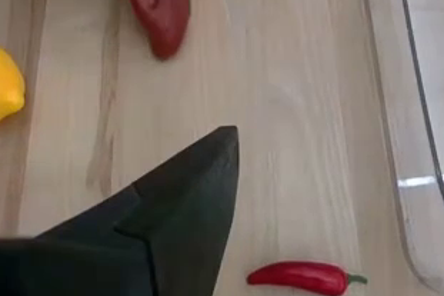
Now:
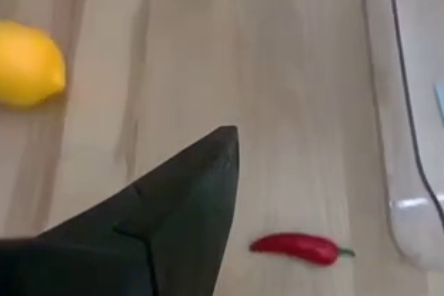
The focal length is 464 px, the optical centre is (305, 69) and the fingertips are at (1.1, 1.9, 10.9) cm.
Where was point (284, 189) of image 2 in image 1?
[284, 211]
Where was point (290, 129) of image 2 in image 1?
[288, 140]
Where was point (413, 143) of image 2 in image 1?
[430, 149]
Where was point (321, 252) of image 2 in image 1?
[329, 281]
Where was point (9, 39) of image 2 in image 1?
out of view
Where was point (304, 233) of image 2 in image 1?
[309, 261]
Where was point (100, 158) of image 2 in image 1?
[70, 183]
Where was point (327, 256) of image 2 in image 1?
[336, 286]
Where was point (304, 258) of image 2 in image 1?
[310, 289]
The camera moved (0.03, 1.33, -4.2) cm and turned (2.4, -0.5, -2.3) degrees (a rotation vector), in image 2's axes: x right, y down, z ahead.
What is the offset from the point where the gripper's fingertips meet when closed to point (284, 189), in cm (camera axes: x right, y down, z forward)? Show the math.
Same point in image 1: (284, 211)
Lens distortion: small
Corrected for the turn = (284, 211) rotated by (-2.4, 0.5, 2.3) degrees = (282, 232)
Disparity in y = 232 - 189 = 43 px
Pixels from centre = 232 - 69 = 163 px
Depth = (focal length × move down - pixels from centre × move ahead) / disparity = (464 × 1.33 - 163 × (-4.2)) / 43 = (617.12 - (-684.6)) / 43 = 1301.72 / 43 = 30.3 cm
Right of the camera = (x - centre x) × depth / focal length = (284 - 305) × 30.3 / 464 = -1.4 cm
Down from the camera = (y - centre y) × depth / focal length = (189 - 69) × 30.3 / 464 = 7.8 cm
Offset = (right, down, depth) - fingertips = (-1.4, 7.8, 30.3) - (1.1, 1.9, 10.9) = (-2.5, 5.9, 19.4) cm
Between the fingers? no
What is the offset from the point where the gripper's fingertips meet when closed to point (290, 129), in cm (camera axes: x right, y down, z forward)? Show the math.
Same point in image 1: (288, 140)
Lens distortion: small
Corrected for the turn = (288, 140) rotated by (-2.4, 0.5, 2.3) degrees = (289, 159)
Disparity in y = 159 - 129 = 30 px
Pixels from centre = 159 - 69 = 90 px
Depth = (focal length × move down - pixels from centre × move ahead) / disparity = (464 × 1.33 - 90 × (-4.2)) / 30 = (617.12 - (-378)) / 30 = 995.12 / 30 = 33.2 cm
Right of the camera = (x - centre x) × depth / focal length = (290 - 305) × 33.2 / 464 = -1.1 cm
Down from the camera = (y - centre y) × depth / focal length = (129 - 69) × 33.2 / 464 = 4.3 cm
Offset = (right, down, depth) - fingertips = (-1.1, 4.3, 33.2) - (1.1, 1.9, 10.9) = (-2.2, 2.4, 22.3) cm
Between the fingers? no
